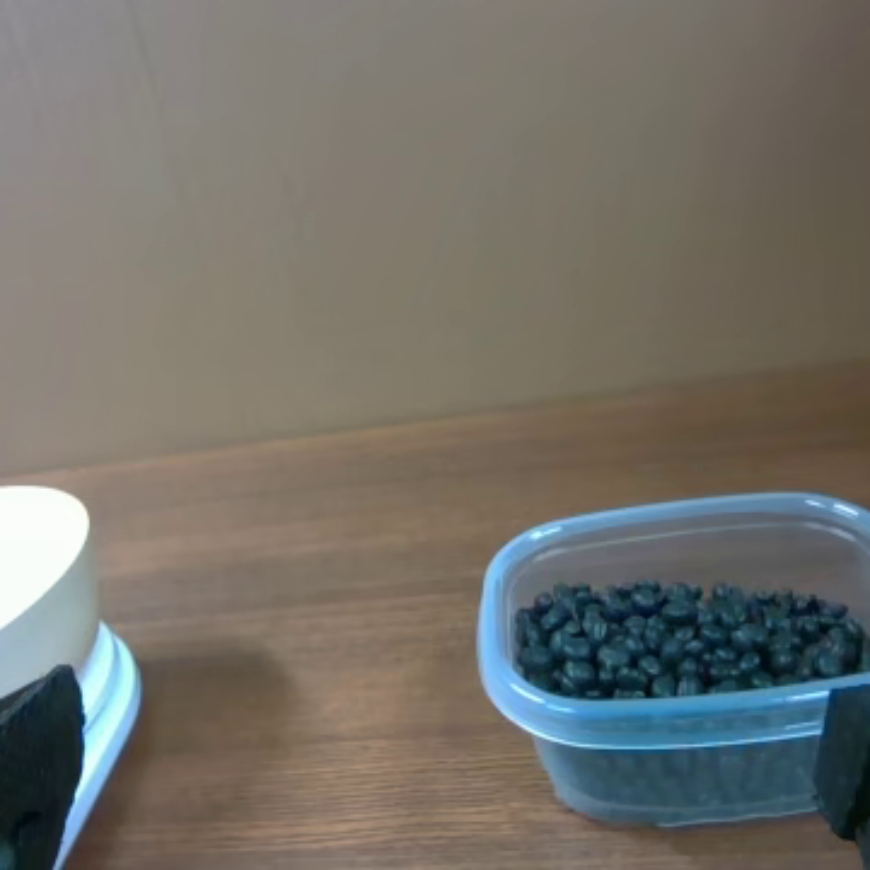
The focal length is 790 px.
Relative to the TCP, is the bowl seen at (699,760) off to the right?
Yes.
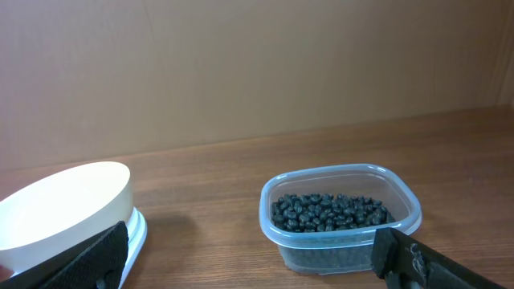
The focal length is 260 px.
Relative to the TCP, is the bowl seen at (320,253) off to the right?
Yes.
